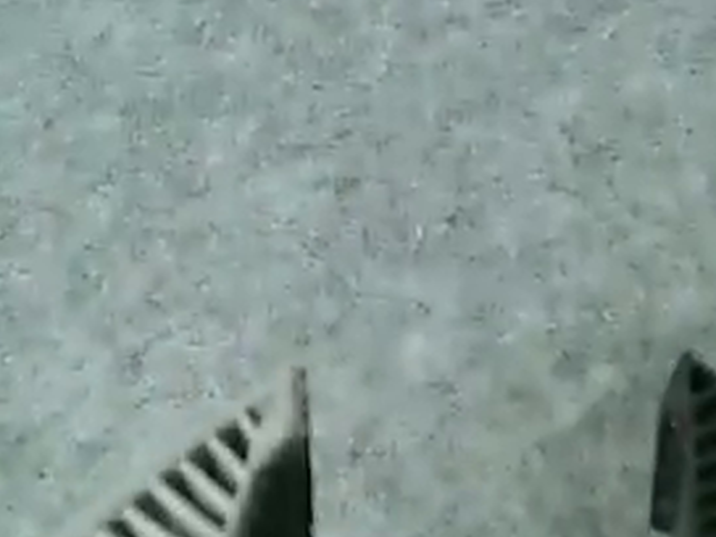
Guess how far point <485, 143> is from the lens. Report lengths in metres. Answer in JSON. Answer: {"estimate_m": 0.238}
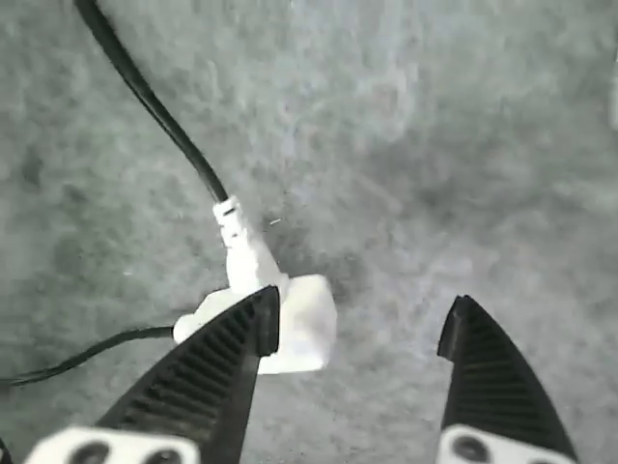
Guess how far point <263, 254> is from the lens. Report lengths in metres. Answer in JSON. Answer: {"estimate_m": 0.156}
